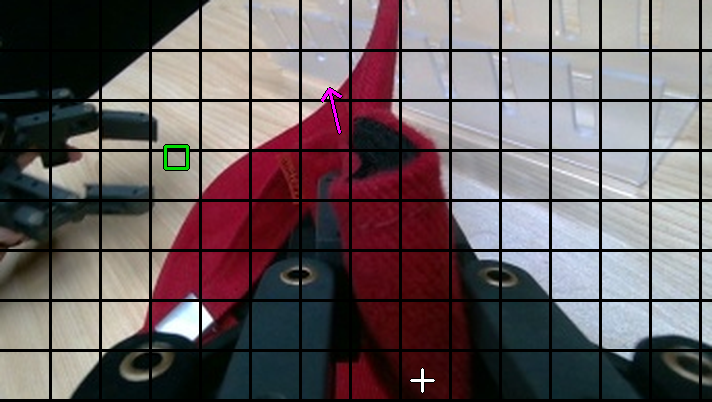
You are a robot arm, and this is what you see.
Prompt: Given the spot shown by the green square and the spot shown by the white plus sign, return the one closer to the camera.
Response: The spot shown by the white plus sign, it seems.

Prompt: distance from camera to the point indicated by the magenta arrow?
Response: Depth: 35.5cm.

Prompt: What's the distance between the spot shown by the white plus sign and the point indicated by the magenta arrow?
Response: It comes to 30.8cm.

